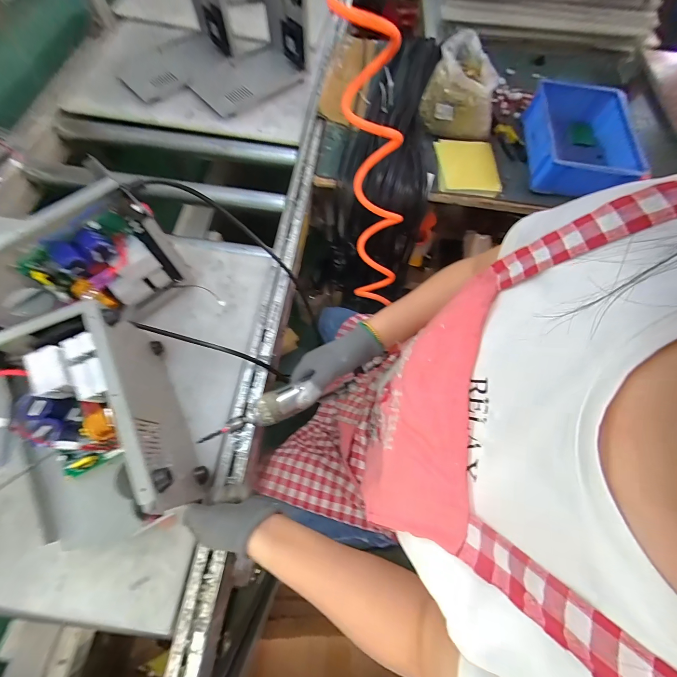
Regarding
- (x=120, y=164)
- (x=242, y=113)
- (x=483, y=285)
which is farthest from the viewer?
(x=120, y=164)

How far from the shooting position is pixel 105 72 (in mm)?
758

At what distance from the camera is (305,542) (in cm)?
34.7

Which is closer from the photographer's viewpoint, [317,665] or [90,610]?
[90,610]

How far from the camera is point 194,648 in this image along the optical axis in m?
0.381

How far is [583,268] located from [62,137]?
3.645ft

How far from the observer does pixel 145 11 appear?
0.908 metres

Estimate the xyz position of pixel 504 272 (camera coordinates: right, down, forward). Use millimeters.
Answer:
(143, -57, 261)

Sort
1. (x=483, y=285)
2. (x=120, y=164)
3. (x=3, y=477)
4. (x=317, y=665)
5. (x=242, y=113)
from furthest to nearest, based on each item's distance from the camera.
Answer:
(x=120, y=164)
(x=242, y=113)
(x=317, y=665)
(x=3, y=477)
(x=483, y=285)

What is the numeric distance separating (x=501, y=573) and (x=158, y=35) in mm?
1248

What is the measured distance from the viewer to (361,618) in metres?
0.302

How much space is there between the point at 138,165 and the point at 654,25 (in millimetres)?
1567

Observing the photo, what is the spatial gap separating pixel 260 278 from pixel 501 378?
472 millimetres

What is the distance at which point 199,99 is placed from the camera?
2.441 feet

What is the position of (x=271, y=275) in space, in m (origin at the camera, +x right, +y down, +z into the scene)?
(-0.131, -0.122, 0.589)

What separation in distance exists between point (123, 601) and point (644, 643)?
0.535 metres

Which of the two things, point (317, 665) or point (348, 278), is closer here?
point (317, 665)

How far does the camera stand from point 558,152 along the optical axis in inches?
32.12

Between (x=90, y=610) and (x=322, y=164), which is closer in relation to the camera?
(x=90, y=610)

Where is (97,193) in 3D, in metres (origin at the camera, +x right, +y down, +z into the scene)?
(-0.336, -0.202, 0.422)

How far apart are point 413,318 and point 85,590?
1.845 feet

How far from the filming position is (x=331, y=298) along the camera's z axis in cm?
124.3

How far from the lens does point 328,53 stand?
0.844m
